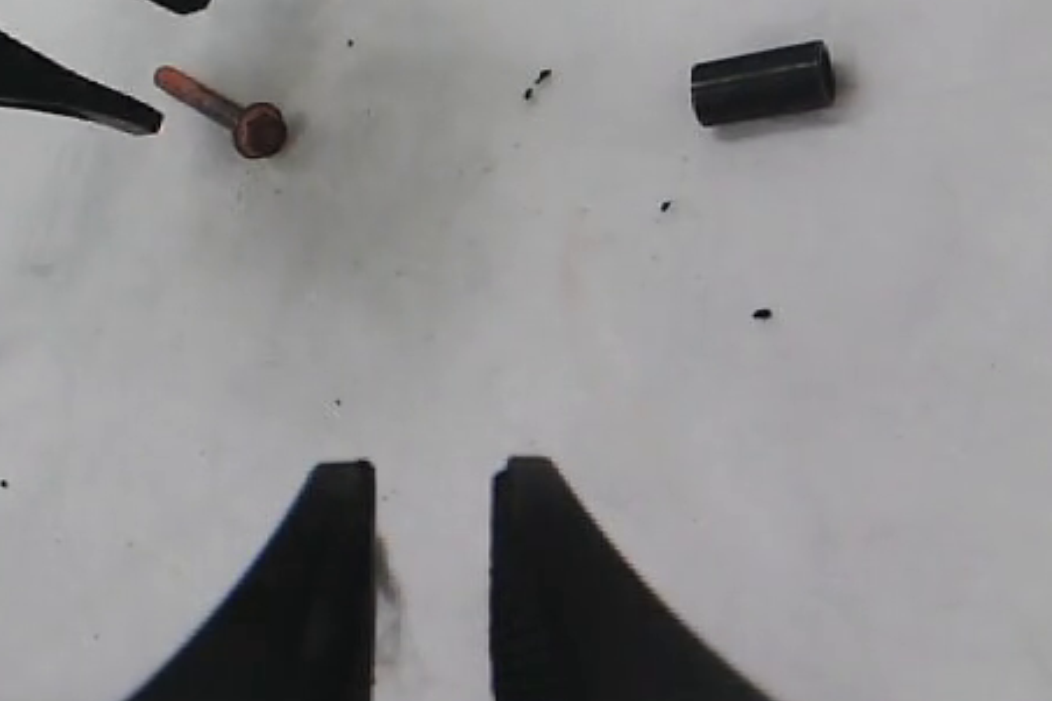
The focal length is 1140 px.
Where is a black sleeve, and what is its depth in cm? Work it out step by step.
Pixel: (762, 80)
Edges: (693, 99), (834, 72)
Size in pixels = sqrt((834 - 693)^2 + (99 - 72)^2) = 144 px
Real size ≈ 3.7 cm
Distance from the camera = focal length * real size / size in pixels = 1140 * 3.7 / 144 = 29.3 cm
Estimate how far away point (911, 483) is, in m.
0.272
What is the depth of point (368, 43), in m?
0.402
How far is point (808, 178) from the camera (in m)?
0.307
